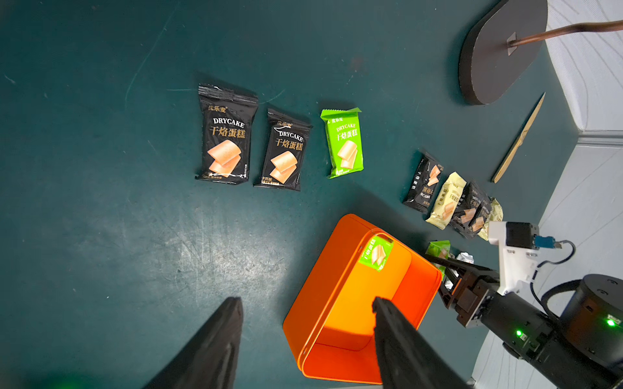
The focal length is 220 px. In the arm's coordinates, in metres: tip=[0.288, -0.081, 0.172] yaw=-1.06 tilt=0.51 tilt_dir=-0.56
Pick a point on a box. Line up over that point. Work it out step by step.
Box: pixel (336, 286)
Going straight down, the gripper lands at: (243, 206)
Gap right in the image: about 0.088 m
Gap up in the image: about -0.087 m
Image right, in the arm's axes = (cos(yaw), sin(yaw)) = (cos(-1.06), sin(-1.06)) = (0.489, -0.872)
Image up, in the arm's axes = (-sin(yaw), cos(yaw)) = (0.872, 0.489)
Move = gap right * image right + gap up * image up = 0.088 * (0.489, -0.872) + (-0.087) * (0.872, 0.489) = (-0.033, -0.119) m
Target = tip + move = (0.288, -0.081) + (-0.033, -0.119) = (0.255, -0.200) m
Distance to move = sqrt((-0.033)^2 + (-0.119)^2) = 0.123 m
Lined up to begin with (within 0.02 m)? 0.123 >= 0.02, so no
